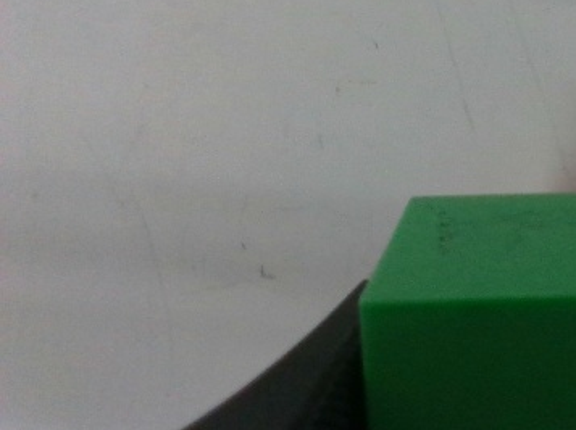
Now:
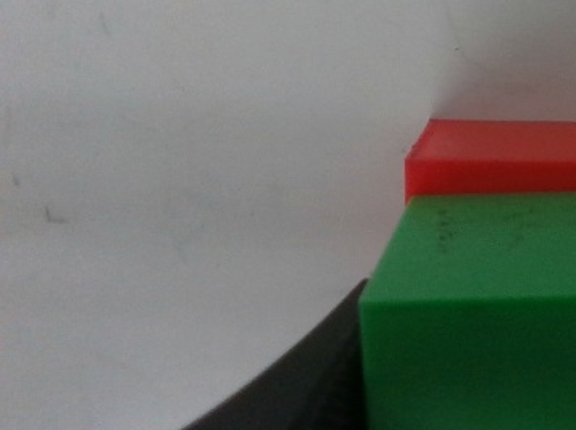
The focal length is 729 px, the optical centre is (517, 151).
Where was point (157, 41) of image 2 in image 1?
[355, 154]
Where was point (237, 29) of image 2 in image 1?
[410, 148]
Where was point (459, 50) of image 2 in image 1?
[564, 169]
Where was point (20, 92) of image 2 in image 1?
[256, 185]
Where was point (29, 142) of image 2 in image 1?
[258, 220]
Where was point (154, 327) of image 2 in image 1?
hidden
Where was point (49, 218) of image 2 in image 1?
[263, 275]
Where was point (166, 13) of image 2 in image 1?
[364, 135]
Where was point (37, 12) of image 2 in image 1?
[276, 130]
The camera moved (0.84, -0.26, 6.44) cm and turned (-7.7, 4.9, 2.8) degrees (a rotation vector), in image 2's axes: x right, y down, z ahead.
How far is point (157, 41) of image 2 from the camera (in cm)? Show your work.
In image 1: (355, 154)
Lens distortion: small
With the camera's turn undone = (355, 154) rotated by (7.7, -4.9, -2.8) degrees = (284, 64)
Shift in x = 284 - 157 = 127 px
Pixels from centre = 284 - 517 = -233 px
Depth = (focal length × move right - pixels from centre × move ahead) / shift = (729 × 0.84 - (-233) × 6.44) / 127 = (612.36 - (-1500.52)) / 127 = 2112.88 / 127 = 16.6 cm
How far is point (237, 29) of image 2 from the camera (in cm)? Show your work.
In image 1: (410, 148)
Lens distortion: small
With the camera's turn undone = (410, 148) rotated by (7.7, -4.9, -2.8) degrees = (342, 55)
Shift in x = 342 - 237 = 105 px
Pixels from centre = 342 - 517 = -175 px
Depth = (focal length × move right - pixels from centre × move ahead) / shift = (729 × 0.84 - (-175) × 6.44) / 105 = (612.36 - (-1127)) / 105 = 1739.36 / 105 = 16.6 cm
